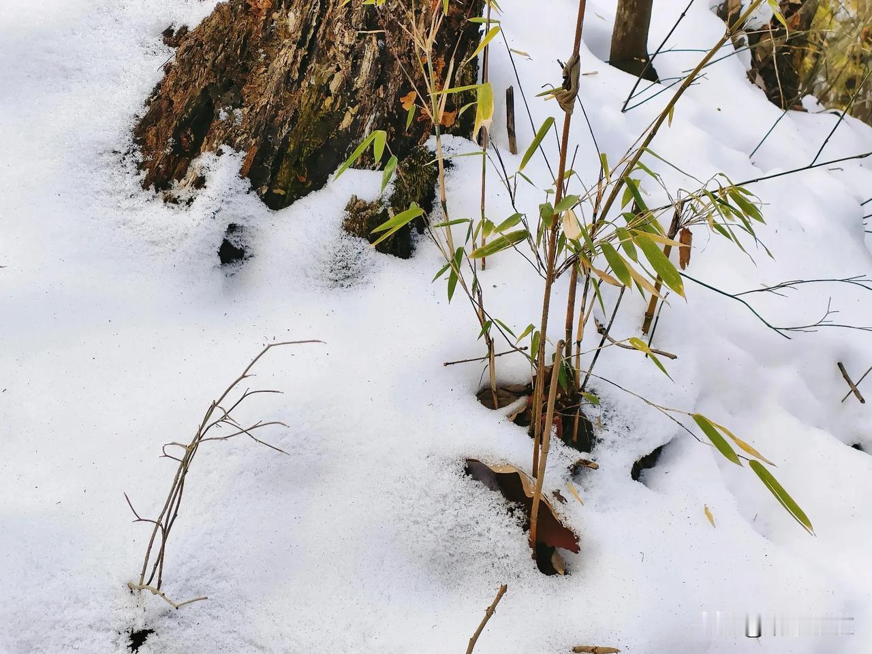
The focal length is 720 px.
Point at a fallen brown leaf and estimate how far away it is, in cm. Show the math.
Position in the image: (524, 497)
Endpoints: (467, 458), (579, 550)
Size in pixels = sqrt((579 - 467)^2 + (550 - 458)^2) = 145 px
Real size ≈ 18.8 cm
Distance = focal length * real size / size in pixels = 720 * 18.8 / 145 = 93.4 cm
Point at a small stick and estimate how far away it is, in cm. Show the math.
Position in the image: (162, 595)
Endpoints: (127, 584), (208, 598)
Size in pixels = sqrt((208 - 127)^2 + (598 - 584)^2) = 82 px
Real size ≈ 8.8 cm
Distance = focal length * real size / size in pixels = 720 * 8.8 / 82 = 77.3 cm
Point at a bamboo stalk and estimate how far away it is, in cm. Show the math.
Position in the image: (546, 445)
Endpoints: (534, 556), (560, 340)
Size in pixels = sqrt((560 - 534)^2 + (556 - 340)^2) = 218 px
Real size ≈ 24.2 cm
Distance = focal length * real size / size in pixels = 720 * 24.2 / 218 = 79.9 cm
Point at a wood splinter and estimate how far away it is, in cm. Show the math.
Position in the image: (511, 120)
Endpoints: (509, 86), (513, 153)
Size in pixels = sqrt((513 - 509)^2 + (153 - 86)^2) = 67 px
Real size ≈ 12.6 cm
Distance = focal length * real size / size in pixels = 720 * 12.6 / 67 = 135.4 cm
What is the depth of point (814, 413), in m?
1.258
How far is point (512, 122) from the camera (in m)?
1.357
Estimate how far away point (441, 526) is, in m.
0.936
